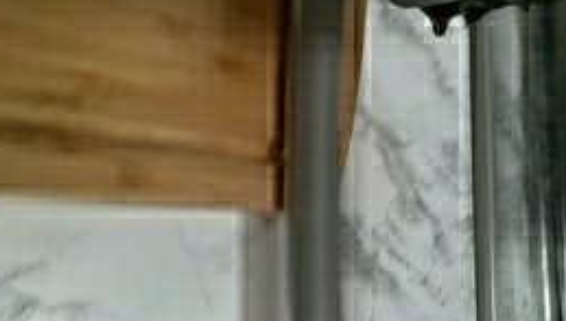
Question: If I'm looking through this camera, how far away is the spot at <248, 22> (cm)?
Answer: 21.0 centimeters

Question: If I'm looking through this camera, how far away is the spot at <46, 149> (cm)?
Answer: 16.7 centimeters

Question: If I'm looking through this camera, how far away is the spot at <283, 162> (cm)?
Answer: 21.3 centimeters

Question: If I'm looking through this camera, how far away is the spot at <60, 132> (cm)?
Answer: 16.9 centimeters

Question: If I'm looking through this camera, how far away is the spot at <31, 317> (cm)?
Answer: 18.0 centimeters

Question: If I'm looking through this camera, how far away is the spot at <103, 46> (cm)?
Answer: 17.8 centimeters

